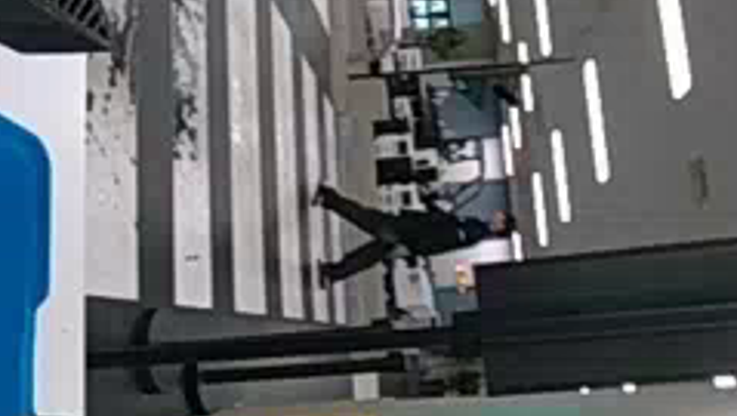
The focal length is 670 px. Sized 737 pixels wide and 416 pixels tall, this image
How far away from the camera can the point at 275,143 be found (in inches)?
180.03

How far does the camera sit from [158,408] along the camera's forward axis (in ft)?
8.075

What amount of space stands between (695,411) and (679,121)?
298.8 centimetres

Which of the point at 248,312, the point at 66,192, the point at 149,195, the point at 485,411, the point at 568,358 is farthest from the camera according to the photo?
the point at 248,312

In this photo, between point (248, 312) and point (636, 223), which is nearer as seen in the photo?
point (248, 312)

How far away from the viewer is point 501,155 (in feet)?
29.311

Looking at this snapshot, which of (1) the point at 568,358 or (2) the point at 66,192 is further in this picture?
(1) the point at 568,358

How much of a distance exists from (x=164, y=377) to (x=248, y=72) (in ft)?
6.878

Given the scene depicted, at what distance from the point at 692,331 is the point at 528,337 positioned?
1.276 feet

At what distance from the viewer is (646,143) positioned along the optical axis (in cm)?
548.0

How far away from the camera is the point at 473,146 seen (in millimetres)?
9019

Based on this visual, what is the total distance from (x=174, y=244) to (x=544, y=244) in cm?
640.8

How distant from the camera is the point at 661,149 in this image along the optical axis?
5133 millimetres

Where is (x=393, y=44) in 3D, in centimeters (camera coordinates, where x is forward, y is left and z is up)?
(860.5, -30.8, 207.4)

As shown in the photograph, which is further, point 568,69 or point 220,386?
point 568,69

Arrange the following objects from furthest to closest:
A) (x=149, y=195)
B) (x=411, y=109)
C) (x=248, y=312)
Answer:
(x=411, y=109) → (x=248, y=312) → (x=149, y=195)

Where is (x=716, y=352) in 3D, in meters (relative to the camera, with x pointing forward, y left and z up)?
(1.625, -0.847, -0.354)

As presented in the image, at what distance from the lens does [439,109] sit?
9.046 metres

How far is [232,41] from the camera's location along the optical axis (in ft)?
12.474

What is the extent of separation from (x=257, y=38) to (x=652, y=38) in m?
3.001

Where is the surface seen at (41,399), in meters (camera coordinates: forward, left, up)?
(0.569, 0.285, -0.167)

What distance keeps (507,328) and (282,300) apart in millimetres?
2961

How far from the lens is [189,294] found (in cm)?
286.8
